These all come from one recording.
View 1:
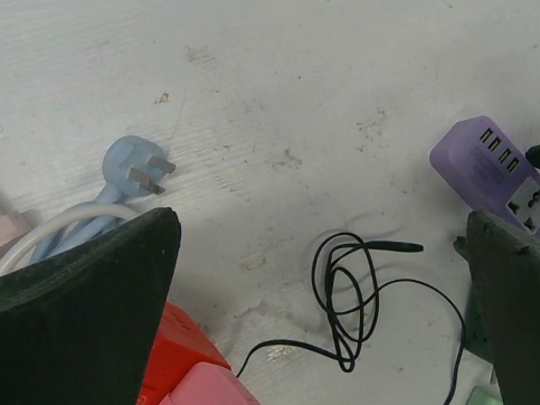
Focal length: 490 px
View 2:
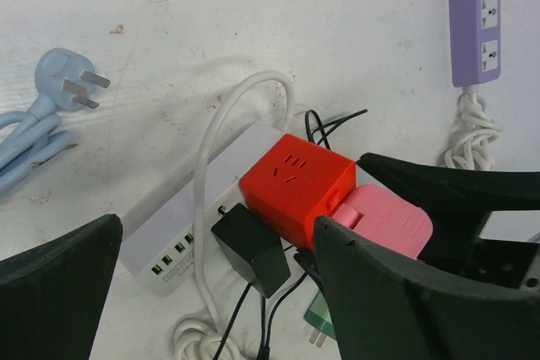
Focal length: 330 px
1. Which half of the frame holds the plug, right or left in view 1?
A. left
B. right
A
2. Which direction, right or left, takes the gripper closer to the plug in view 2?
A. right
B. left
B
